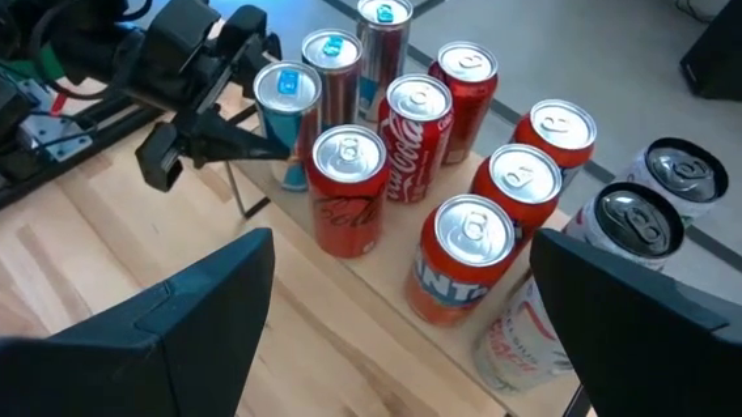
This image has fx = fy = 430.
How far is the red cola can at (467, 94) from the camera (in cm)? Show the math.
Real size ≈ 9.3 cm
Endpoints: (458, 42), (475, 138)
Apparent size = √((475 − 458)² + (138 − 42)²) = 97 px
Depth = focal length × real size ÷ apparent size = 430 × 9.3 ÷ 97 = 41.2 cm
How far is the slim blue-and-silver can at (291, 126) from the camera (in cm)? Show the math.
Real size ≈ 4.5 cm
Endpoints: (261, 126), (317, 126)
Apparent size = 317 − 261 = 56 px
Depth = focal length × real size ÷ apparent size = 430 × 4.5 ÷ 56 = 34.6 cm
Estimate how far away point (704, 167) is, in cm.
29.0
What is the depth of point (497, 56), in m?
2.115
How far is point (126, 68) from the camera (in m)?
0.334
